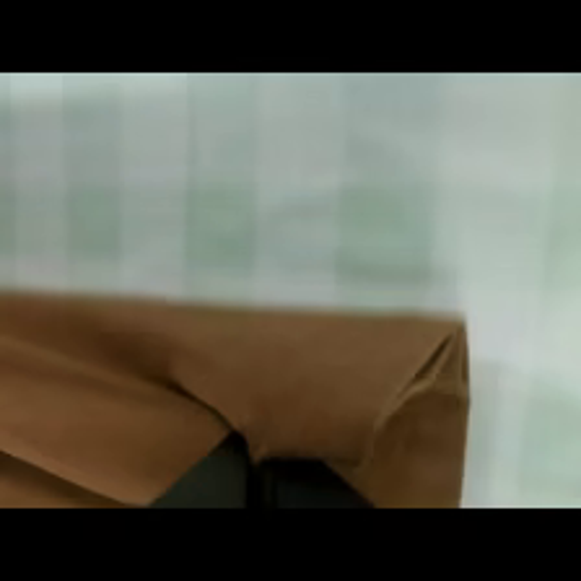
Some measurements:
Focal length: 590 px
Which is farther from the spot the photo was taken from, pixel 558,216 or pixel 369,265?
pixel 369,265
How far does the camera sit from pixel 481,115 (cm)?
about 22.3cm
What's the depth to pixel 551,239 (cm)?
about 21.5cm
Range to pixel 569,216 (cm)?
about 21.2cm
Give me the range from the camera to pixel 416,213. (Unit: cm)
about 23.6cm
